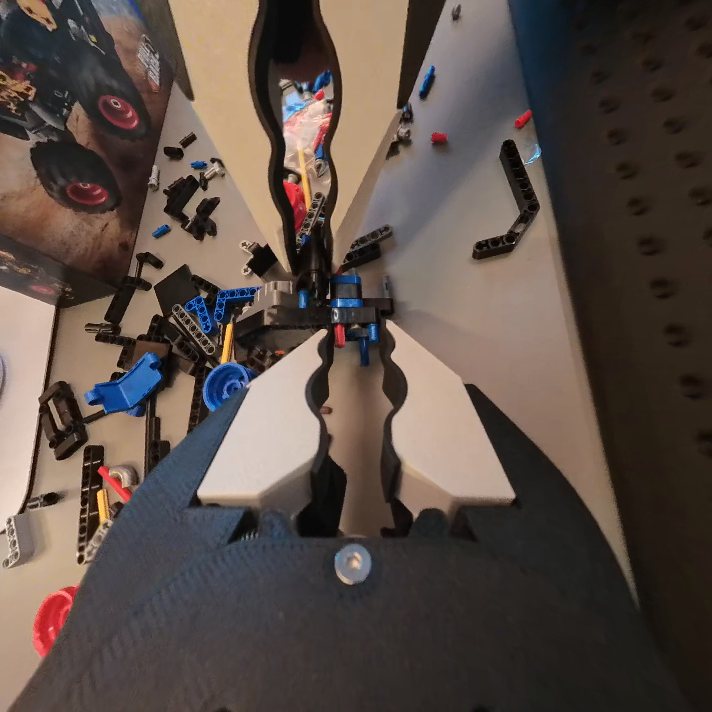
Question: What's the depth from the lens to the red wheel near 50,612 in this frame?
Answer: Looks like 16.8 centimeters.

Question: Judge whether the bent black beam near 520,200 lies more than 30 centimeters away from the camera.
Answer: nope

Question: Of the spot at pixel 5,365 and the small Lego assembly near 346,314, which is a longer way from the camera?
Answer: My answer is the spot at pixel 5,365.

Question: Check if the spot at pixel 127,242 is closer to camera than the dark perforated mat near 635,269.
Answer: nope

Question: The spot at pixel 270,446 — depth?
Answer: The depth is 7.4 centimeters.

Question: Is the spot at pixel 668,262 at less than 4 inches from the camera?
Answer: nope

